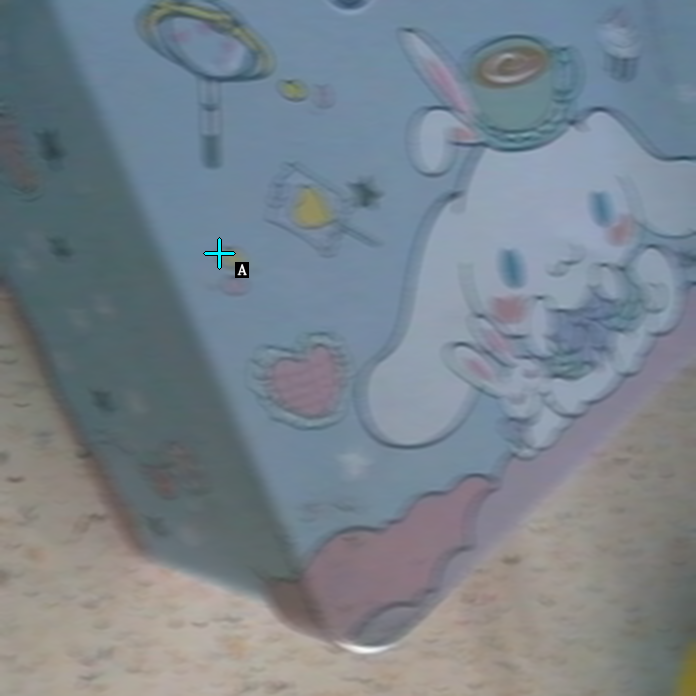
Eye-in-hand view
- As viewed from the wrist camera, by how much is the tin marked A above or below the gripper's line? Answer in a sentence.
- Nudge it 2.8 cm up.
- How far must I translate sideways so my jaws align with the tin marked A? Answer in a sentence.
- I'd say 0.9 cm to the left.
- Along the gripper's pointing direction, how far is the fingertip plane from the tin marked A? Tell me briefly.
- The tin marked A: 5.6 cm.
